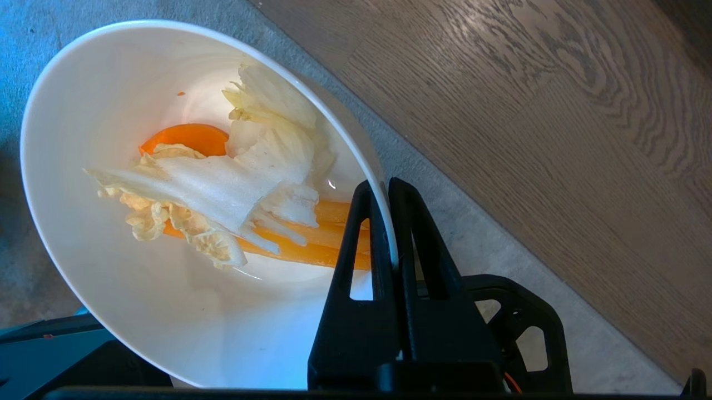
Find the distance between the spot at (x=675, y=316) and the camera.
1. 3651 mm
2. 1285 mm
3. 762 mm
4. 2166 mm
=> 3
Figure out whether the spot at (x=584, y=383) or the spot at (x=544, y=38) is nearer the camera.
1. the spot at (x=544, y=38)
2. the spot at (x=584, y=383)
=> 1
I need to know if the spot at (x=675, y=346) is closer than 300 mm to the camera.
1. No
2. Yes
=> 1
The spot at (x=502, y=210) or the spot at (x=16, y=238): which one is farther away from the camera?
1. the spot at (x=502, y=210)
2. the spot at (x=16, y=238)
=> 2
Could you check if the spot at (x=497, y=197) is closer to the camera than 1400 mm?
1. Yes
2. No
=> 1
